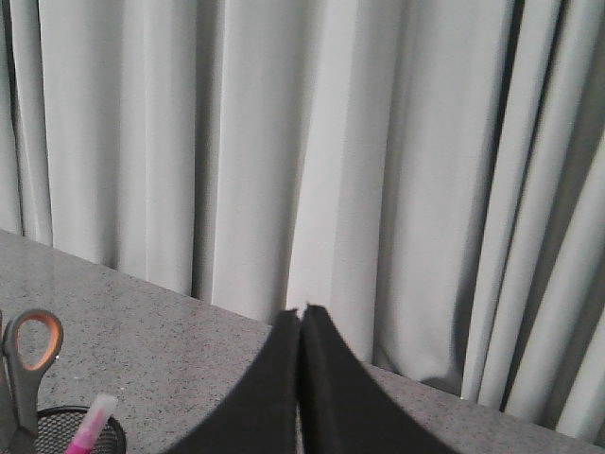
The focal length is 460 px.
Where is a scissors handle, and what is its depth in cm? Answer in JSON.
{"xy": [25, 377], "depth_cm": 32.3}
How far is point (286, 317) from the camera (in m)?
0.105
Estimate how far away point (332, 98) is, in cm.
53.8
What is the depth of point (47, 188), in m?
0.761
